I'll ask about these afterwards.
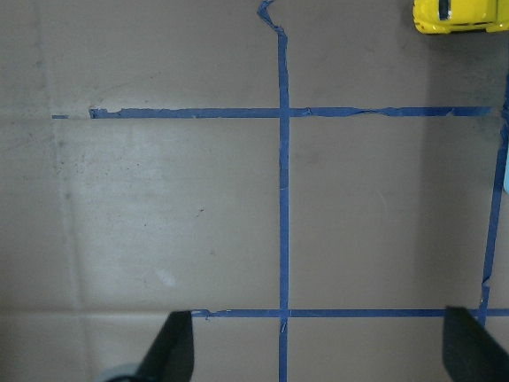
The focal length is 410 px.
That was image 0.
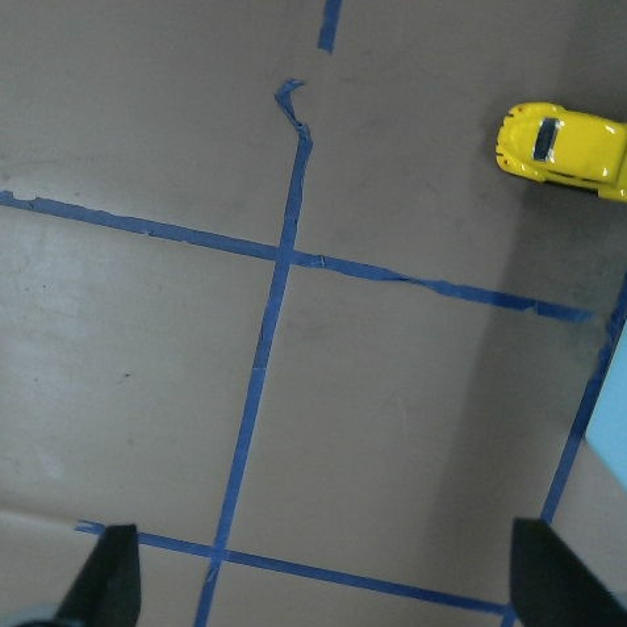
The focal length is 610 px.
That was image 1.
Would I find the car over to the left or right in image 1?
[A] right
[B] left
A
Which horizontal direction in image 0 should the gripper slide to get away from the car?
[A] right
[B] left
B
